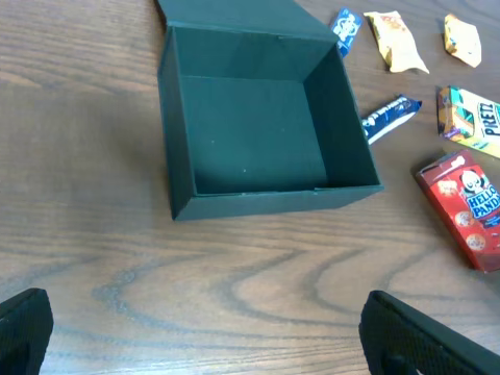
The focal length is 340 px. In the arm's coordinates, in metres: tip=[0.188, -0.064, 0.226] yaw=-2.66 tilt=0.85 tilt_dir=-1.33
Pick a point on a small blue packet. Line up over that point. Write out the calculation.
Small blue packet: pixel (390, 116)
Going straight down, the gripper lands at: (132, 312)
Gap right in the image ≈ 0.312 m
Gap up in the image ≈ 0.248 m
Image right, in the arm's axes = (cos(yaw), sin(yaw)) = (cos(-2.66), sin(-2.66)) = (-0.886, -0.463)
Image up, in the arm's axes = (-sin(yaw), cos(yaw)) = (0.463, -0.886)
Move = gap right × image right + gap up × image up = 0.312 × (-0.886, -0.463) + 0.248 × (0.463, -0.886) = (-0.162, -0.364) m
Goal = tip + move = (0.188, -0.064) + (-0.162, -0.364) = (0.026, -0.428) m
Distance to move = √((-0.162)² + (-0.364)²) = 0.398 m
Lined up before the move (within 0.02 m)? 0.398 ≥ 0.02, so no
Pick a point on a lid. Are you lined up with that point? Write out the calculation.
Lid: pixel (278, 17)
Going straight down, the gripper lands at: (132, 312)
Gap right in the image ≈ 0.138 m
Gap up in the image ≈ 0.333 m
Image right, in the arm's axes = (cos(yaw), sin(yaw)) = (cos(-2.66), sin(-2.66)) = (-0.886, -0.463)
Image up, in the arm's axes = (-sin(yaw), cos(yaw)) = (0.463, -0.886)
Move = gap right × image right + gap up × image up = 0.138 × (-0.886, -0.463) + 0.333 × (0.463, -0.886) = (0.032, -0.359) m
Goal = tip + move = (0.188, -0.064) + (0.032, -0.359) = (0.220, -0.423) m
Distance to move = √(0.032² + (-0.359)²) = 0.360 m
Lined up (within 0.02 m)? 0.360 ≥ 0.02, so no
